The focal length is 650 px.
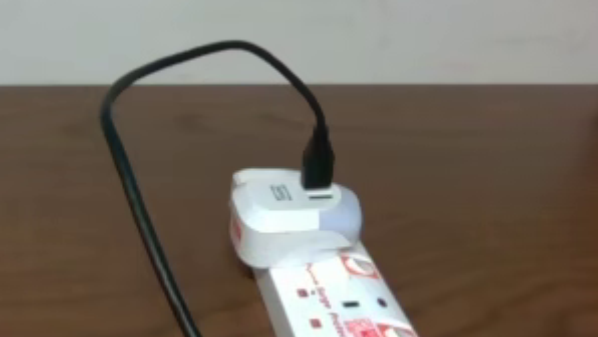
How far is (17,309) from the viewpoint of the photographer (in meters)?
0.323

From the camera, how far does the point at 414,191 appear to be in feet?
1.635

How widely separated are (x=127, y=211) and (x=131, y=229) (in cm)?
2.1

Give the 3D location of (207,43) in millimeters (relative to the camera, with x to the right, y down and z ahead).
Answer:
(-87, -117, 607)

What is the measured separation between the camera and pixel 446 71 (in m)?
0.698

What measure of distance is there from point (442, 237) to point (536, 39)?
0.349m

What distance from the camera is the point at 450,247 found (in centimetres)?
43.9

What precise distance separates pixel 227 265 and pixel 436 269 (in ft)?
0.425

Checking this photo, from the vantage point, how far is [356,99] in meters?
0.641

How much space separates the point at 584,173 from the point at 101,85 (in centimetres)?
41.9

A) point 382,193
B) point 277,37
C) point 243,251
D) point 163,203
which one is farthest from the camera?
point 277,37

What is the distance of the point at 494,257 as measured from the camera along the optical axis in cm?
43.4

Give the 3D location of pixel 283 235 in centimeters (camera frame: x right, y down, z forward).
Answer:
(-0.9, 3.5, 34.4)

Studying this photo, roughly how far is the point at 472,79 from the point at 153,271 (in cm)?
46.0

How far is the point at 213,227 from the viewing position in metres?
0.412

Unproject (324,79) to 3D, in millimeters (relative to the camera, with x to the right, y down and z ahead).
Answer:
(22, -88, 661)

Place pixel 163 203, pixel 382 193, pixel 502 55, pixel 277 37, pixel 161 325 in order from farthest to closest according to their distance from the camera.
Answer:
pixel 502 55 → pixel 277 37 → pixel 382 193 → pixel 163 203 → pixel 161 325

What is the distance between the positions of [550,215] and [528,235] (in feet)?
0.120

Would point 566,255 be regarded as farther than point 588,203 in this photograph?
No

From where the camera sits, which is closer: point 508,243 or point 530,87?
point 508,243

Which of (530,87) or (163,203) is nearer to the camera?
(163,203)

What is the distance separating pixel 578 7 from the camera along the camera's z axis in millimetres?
706

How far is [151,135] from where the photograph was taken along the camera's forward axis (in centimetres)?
51.6
